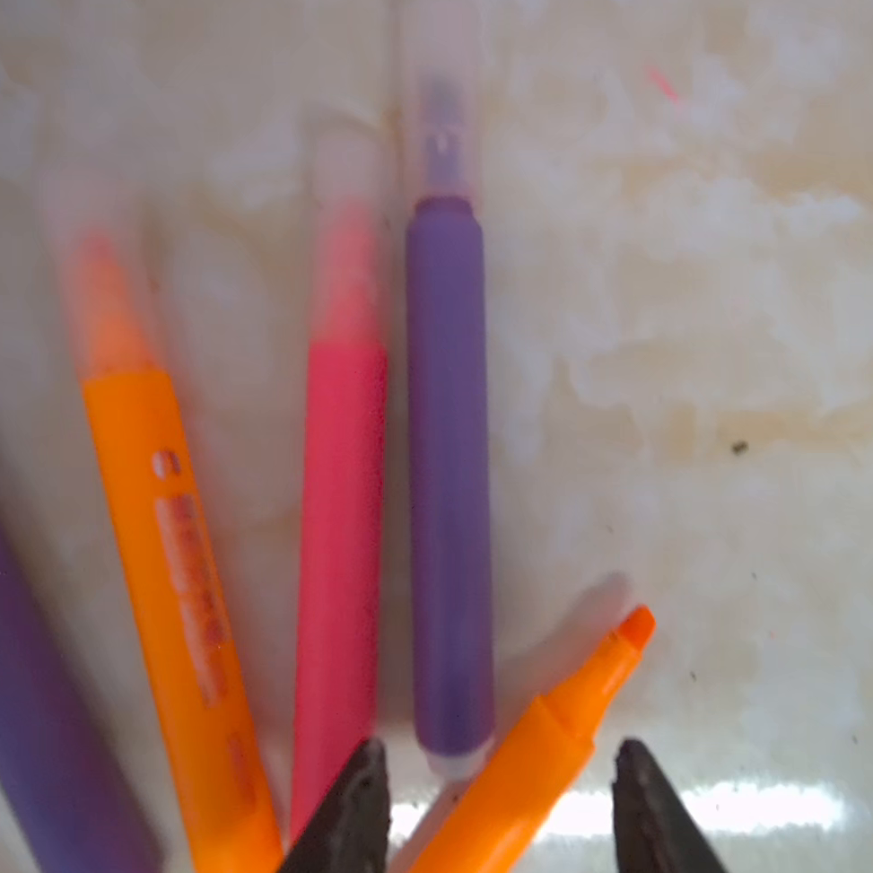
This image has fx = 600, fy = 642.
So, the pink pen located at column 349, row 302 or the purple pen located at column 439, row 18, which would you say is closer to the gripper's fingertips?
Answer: pink pen
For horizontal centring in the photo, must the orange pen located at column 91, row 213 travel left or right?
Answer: right
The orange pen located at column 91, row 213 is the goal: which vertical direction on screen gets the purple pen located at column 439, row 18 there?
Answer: down
